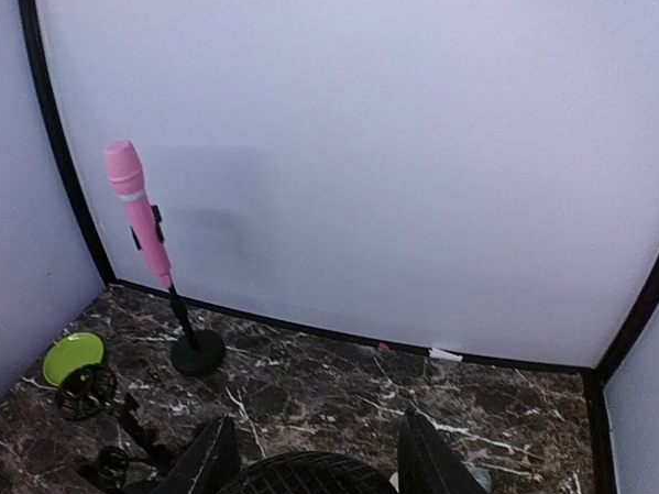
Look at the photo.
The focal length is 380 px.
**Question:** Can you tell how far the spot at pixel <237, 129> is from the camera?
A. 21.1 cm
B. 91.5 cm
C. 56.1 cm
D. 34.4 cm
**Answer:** C

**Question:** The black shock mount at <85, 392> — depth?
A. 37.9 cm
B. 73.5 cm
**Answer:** A

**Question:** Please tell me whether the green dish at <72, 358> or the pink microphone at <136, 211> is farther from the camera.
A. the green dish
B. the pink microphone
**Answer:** A

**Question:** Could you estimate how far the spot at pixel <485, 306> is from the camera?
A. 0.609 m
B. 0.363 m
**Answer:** A

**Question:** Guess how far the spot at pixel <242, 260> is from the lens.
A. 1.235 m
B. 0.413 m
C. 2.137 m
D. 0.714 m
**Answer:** D

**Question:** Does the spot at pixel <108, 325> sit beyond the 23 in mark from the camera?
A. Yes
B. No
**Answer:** A

